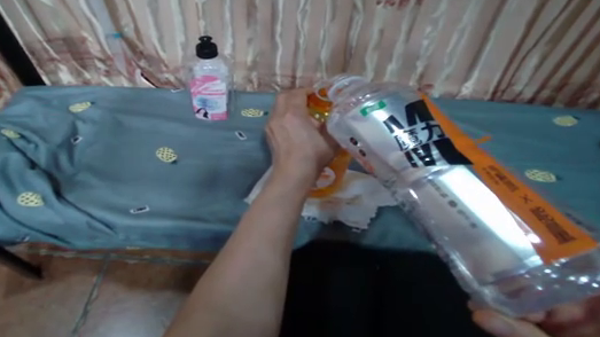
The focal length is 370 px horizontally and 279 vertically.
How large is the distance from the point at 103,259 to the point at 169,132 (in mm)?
542

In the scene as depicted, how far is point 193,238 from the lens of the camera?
1.680 ft

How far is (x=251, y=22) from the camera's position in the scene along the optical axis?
903 mm

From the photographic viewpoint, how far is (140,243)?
1.713 ft

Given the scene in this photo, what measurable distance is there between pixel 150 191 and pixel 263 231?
0.270 meters

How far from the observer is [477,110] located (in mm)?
739

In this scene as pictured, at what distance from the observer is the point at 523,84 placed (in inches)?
44.04

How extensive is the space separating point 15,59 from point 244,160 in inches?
20.14

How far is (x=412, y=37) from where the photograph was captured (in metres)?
0.959

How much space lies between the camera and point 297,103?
375mm

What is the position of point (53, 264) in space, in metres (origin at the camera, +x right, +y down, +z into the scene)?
(-0.587, 0.298, 0.892)

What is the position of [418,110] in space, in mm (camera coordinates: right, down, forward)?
(85, -57, 275)

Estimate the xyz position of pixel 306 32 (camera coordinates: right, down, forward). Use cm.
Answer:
(2.4, -48.3, 92.6)

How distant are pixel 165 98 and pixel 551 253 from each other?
23.96 inches

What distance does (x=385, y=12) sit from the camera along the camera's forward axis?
869 millimetres

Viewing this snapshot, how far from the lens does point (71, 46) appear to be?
111.7 centimetres

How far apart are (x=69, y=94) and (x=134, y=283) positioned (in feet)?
1.908
